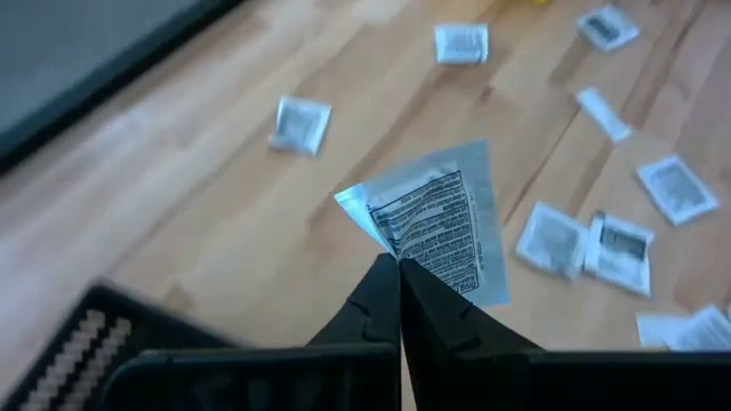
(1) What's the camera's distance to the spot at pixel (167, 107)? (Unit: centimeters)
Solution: It's about 34.6 centimeters away.
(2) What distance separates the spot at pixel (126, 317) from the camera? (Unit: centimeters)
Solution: Looks like 24.6 centimeters.
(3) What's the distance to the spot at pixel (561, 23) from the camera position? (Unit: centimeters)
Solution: Looks like 40.8 centimeters.
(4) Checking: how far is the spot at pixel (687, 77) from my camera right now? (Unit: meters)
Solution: I'd estimate 0.378 meters.
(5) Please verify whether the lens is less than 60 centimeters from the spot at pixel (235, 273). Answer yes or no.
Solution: yes
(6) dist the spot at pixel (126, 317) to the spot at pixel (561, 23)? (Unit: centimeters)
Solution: Roughly 49.7 centimeters in a straight line.
